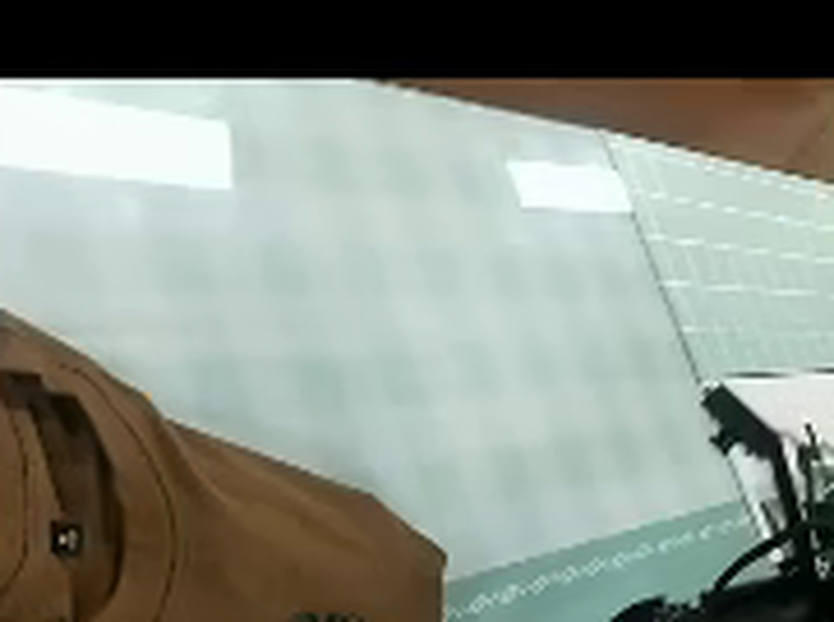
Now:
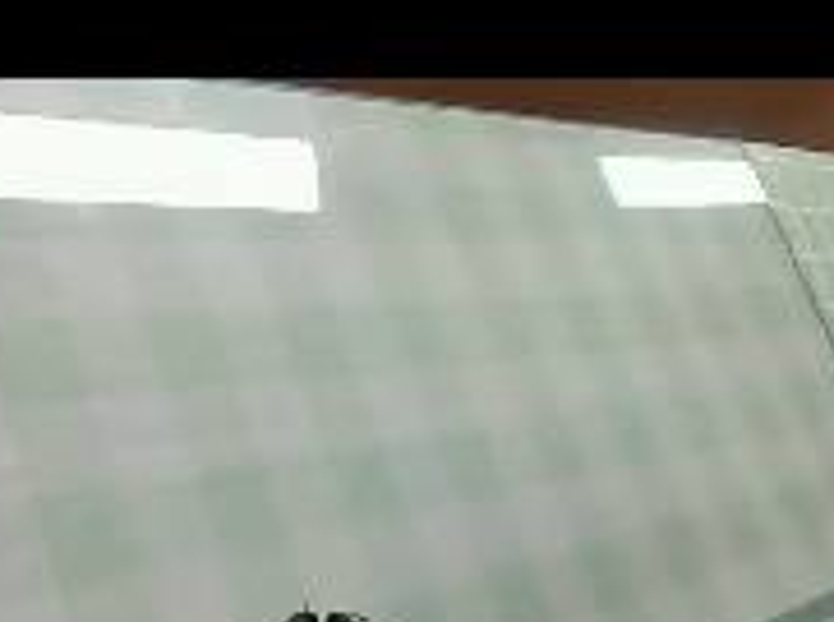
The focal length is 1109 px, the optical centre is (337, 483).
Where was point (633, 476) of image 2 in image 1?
[475, 414]
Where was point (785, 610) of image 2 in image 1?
[608, 543]
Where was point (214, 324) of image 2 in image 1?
[88, 241]
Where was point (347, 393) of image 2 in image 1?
[211, 315]
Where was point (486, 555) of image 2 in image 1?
[331, 468]
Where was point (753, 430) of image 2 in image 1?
[591, 385]
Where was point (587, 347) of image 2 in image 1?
[440, 297]
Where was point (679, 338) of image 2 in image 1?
[528, 297]
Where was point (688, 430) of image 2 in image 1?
[530, 379]
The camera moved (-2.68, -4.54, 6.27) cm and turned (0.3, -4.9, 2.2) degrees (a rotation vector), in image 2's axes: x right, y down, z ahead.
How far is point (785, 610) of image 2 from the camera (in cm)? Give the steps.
In image 1: (608, 543)
Lens distortion: small
With the camera's turn undone = (608, 543) rotated by (-0.3, 4.9, -2.2) degrees = (713, 538)
Shift in x = 713 - 785 = -72 px
Pixels from centre = 713 - 337 = 376 px
Depth = (focal length × move right - pixels from centre × move ahead) / shift = (1109 × (-2.68) - 376 × 6.27) / (-72) = (-2972.12 - 2357.52) / (-72) = -5329.64 / (-72) = 74.0 cm
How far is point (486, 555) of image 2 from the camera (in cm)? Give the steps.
In image 1: (331, 468)
Lens distortion: small
With the camera's turn undone = (331, 468) rotated by (-0.3, 4.9, -2.2) degrees = (426, 472)
Shift in y = 472 - 555 = -83 px
Pixels from centre = 472 - 483 = -11 px
Depth = (focal length × move down - pixels from centre × move ahead) / shift = (1109 × (-4.54) - (-11) × 6.27) / (-83) = (-5034.86 - (-68.97)) / (-83) = -4965.89 / (-83) = 59.8 cm
